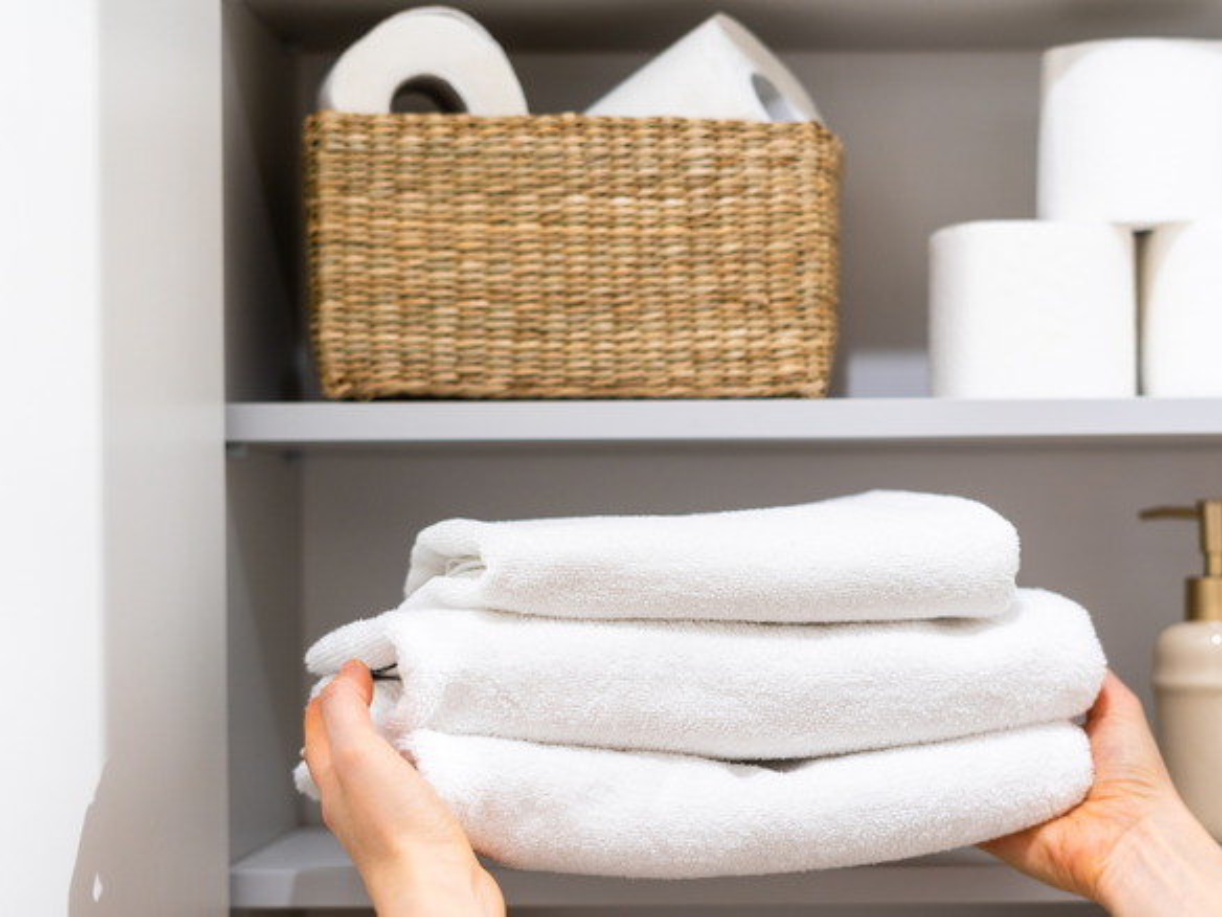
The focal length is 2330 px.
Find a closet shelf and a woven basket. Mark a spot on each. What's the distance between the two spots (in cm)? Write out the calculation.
Closet shelf: pixel (865, 423), depth ≈ 117.9 cm
Woven basket: pixel (570, 258), depth ≈ 118.8 cm
Difference across the image ≈ 17.2 cm
Depth difference = 118.8 − 117.9 = 0.9 cm
Total distance = √(difference across the image² + depth difference²) = √(17.2² + 0.9²) = 17.2 cm
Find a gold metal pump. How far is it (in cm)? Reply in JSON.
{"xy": [1216, 568], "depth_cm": 125.8}
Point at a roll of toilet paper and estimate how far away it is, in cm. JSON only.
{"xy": [712, 80], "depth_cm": 120.0}
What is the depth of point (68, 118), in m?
1.008
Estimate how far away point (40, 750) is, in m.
0.987
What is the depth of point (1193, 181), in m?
1.206
